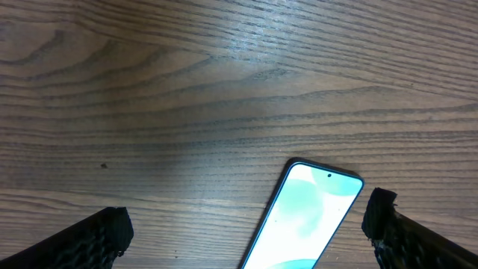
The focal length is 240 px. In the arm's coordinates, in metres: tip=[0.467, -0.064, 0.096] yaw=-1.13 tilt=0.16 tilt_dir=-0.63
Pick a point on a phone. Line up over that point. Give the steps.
Phone: pixel (317, 190)
Going straight down, the gripper lands at: (220, 130)
Gap right in the picture ≈ 0.083 m
Gap up in the picture ≈ -0.057 m
Picture right, in the arm's axes = (cos(yaw), sin(yaw)) = (cos(-1.13), sin(-1.13)) = (0.427, -0.904)
Picture up, in the arm's axes = (-sin(yaw), cos(yaw)) = (0.904, 0.427)
Move = gap right × picture right + gap up × picture up = 0.083 × (0.427, -0.904) + (-0.057) × (0.904, 0.427) = (-0.016, -0.099) m
Target = tip + move = (0.467, -0.064) + (-0.016, -0.099) = (0.451, -0.163) m
Length of the move = √((-0.016)² + (-0.099)²) = 0.100 m
Lined up already (within 0.02 m)? 0.100 ≥ 0.02, so no
